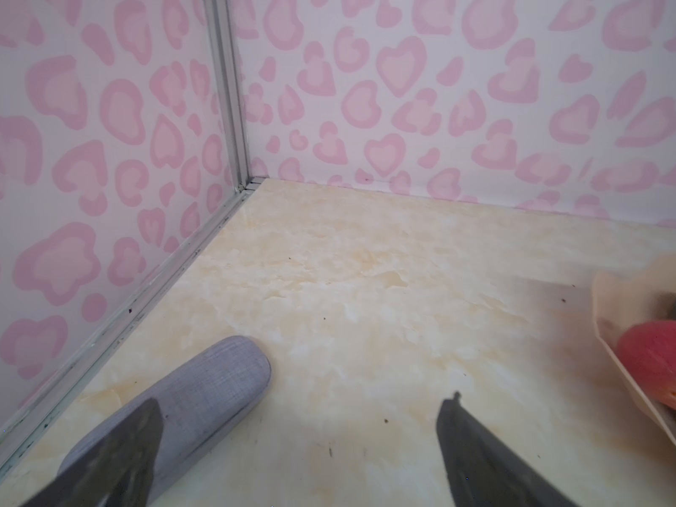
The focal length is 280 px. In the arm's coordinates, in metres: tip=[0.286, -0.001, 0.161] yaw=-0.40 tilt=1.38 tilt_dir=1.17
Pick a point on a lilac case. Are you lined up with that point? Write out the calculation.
Lilac case: pixel (200, 395)
Going straight down, the gripper lands: below the picture
Gap right in the picture ≈ -0.075 m
Gap up in the picture ≈ 0.068 m
Picture right, in the arm's axes = (cos(yaw), sin(yaw)) = (cos(-0.40), sin(-0.40)) = (0.921, -0.389)
Picture up, in the arm's axes = (-sin(yaw), cos(yaw)) = (0.389, 0.921)
Move = gap right × picture right + gap up × picture up = -0.075 × (0.921, -0.389) + 0.068 × (0.389, 0.921) = (-0.043, 0.092) m
Goal = tip + move = (0.286, -0.001) + (-0.043, 0.092) = (0.243, 0.091) m
Length of the move = √((-0.043)² + 0.092²) = 0.102 m
Lined up (within 0.02 m)? 0.102 ≥ 0.02, so no
